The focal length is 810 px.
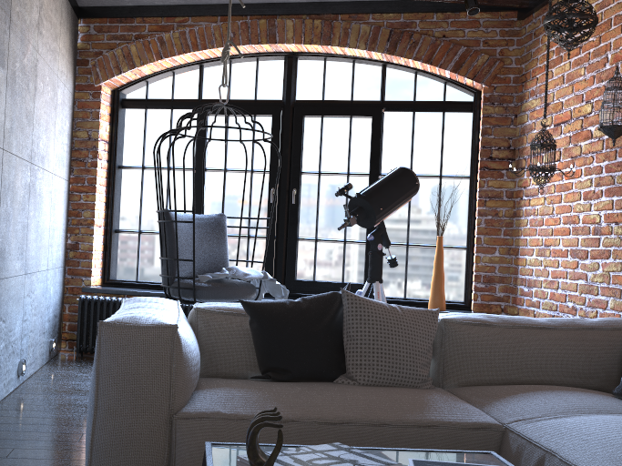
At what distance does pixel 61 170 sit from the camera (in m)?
5.83

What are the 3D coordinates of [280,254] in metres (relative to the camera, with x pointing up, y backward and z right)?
(-0.17, -6.24, -0.23)

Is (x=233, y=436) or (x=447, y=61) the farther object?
(x=447, y=61)

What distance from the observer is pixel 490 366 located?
136 inches

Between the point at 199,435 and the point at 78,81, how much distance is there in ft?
14.4

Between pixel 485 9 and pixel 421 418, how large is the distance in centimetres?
383

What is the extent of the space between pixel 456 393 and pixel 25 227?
8.98 feet

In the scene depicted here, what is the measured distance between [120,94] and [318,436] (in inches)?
178

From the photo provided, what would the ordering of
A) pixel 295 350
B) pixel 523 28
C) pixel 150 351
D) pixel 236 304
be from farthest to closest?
pixel 523 28
pixel 236 304
pixel 295 350
pixel 150 351

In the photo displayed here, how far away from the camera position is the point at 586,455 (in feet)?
7.66

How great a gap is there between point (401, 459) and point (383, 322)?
1.21 metres

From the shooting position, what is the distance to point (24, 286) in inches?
185

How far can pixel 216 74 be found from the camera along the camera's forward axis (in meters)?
44.0

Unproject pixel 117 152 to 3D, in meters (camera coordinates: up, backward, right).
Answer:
(0.66, -6.48, -1.57)

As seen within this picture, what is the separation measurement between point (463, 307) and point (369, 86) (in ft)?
128

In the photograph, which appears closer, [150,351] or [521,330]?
[150,351]

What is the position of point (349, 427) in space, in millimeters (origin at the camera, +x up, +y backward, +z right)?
(-640, -2674, 124)

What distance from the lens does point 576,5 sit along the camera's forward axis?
431 cm

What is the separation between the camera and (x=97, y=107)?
6.25 metres

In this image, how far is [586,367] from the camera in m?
3.50

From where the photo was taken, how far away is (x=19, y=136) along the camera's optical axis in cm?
438

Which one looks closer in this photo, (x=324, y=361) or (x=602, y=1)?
(x=324, y=361)

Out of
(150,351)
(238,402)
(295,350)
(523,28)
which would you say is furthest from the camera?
(523,28)
